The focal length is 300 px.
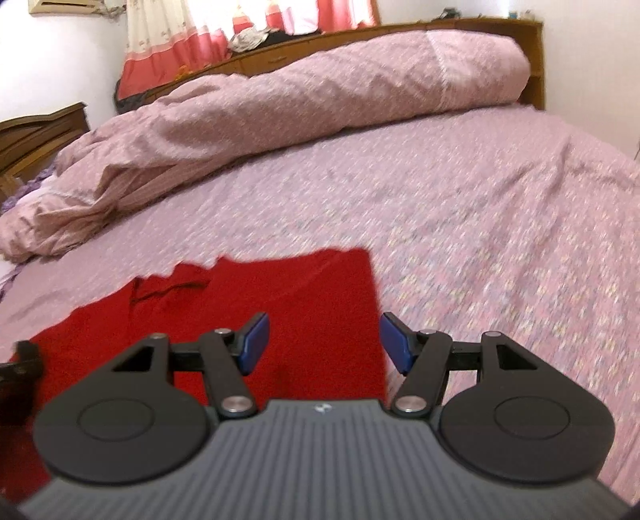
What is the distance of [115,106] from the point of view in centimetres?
185.9

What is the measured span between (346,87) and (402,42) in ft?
0.86

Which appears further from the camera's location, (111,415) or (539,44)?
(539,44)

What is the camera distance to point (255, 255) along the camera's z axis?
1.078 feet

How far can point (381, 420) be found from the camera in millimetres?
51

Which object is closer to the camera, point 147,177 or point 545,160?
point 545,160

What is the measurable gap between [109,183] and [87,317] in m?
0.35

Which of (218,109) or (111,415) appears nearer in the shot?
(111,415)

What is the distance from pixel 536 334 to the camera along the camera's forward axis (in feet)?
0.53

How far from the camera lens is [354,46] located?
599 mm

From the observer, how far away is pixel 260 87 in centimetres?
51.8

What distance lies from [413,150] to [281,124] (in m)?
0.26

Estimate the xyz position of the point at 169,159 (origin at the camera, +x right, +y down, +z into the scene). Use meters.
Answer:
(-0.313, -0.178, 0.522)

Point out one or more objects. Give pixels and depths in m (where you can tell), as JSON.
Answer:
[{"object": "bed sheet", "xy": [499, 223], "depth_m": 0.255}, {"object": "wooden headboard", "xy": [48, 139]}]

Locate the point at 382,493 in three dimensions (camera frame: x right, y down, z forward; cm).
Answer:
(0.9, 3.8, 3.3)

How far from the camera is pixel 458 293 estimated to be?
21.0cm

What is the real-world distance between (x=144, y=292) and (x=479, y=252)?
1.182ft

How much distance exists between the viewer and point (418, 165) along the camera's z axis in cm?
39.8
